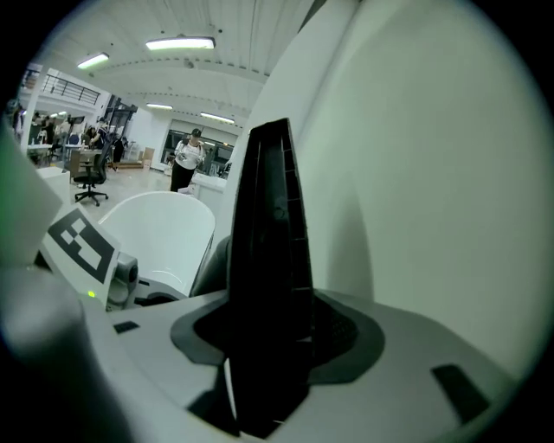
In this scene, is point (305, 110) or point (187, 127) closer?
point (305, 110)

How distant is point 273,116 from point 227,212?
36.9 cm

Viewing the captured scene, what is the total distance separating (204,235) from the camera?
0.751 m

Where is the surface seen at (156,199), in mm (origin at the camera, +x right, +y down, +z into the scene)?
(-948, -173, 798)

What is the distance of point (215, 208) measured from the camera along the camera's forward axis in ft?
4.760

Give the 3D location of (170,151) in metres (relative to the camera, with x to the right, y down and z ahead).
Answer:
(-4.838, -3.174, 4.546)

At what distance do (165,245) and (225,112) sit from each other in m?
4.578

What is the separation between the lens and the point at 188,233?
75.2cm

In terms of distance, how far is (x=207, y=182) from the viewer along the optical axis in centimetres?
133.4

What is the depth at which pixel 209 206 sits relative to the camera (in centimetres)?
143.2

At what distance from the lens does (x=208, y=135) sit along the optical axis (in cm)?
470.1

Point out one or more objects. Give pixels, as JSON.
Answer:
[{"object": "nozzle", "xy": [267, 260]}, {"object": "person", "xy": [187, 160]}]

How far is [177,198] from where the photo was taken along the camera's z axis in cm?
93.0

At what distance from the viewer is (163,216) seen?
76.9 centimetres

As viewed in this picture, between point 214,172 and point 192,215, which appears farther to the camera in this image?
point 214,172

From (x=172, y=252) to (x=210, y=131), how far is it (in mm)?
6152

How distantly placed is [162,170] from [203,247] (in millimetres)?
6707

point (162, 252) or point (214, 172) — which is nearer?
point (162, 252)
